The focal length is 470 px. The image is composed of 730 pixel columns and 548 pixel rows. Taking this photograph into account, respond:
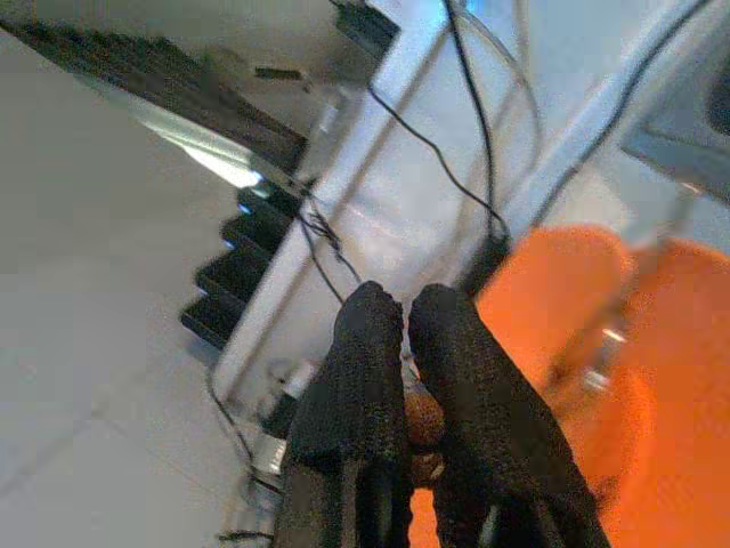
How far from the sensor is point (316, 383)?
7.4cm

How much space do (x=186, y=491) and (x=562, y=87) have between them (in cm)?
68.9

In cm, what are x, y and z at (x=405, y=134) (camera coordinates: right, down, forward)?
(4.1, -16.1, 52.1)

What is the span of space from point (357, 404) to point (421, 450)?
0.051ft

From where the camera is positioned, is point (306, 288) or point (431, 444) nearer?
point (431, 444)

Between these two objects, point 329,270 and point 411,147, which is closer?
point 411,147

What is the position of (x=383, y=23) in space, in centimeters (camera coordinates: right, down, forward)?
(1.7, -29.1, 52.5)

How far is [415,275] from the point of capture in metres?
0.585

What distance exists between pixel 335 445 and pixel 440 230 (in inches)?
19.94

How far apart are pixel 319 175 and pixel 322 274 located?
13.5 cm

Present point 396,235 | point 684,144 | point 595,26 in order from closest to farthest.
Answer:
point 684,144 → point 595,26 → point 396,235

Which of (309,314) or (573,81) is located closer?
(573,81)

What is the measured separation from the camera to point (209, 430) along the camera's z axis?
2.362 ft

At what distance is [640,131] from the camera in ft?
1.266

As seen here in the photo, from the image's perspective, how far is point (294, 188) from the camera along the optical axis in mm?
605

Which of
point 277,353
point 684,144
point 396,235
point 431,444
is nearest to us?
point 431,444

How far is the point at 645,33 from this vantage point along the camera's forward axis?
436mm

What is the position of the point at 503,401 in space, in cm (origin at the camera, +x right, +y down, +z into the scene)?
(2.0, 1.8, 6.7)

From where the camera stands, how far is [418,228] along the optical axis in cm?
56.0

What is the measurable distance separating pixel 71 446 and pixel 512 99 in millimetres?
683

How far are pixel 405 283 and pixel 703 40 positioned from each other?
378mm

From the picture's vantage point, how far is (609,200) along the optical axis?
371 millimetres

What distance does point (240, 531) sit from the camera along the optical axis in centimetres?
60.1
